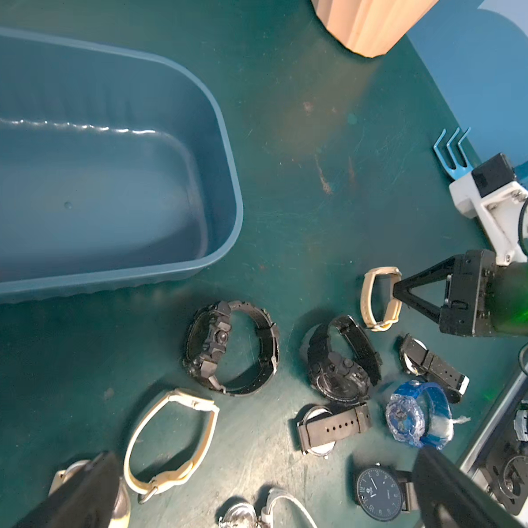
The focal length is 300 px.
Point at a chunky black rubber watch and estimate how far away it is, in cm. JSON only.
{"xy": [210, 328], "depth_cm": 21.5}
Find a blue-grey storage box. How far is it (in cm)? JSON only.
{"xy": [42, 168], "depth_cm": 23.2}
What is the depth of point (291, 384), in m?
0.28
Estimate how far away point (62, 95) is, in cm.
22.0
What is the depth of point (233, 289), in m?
0.28
